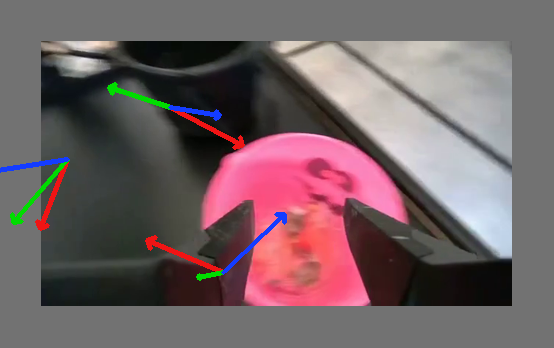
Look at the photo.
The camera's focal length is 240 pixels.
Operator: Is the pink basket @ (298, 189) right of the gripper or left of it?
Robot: right
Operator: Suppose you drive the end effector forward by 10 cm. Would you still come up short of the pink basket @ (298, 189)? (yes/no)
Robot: yes
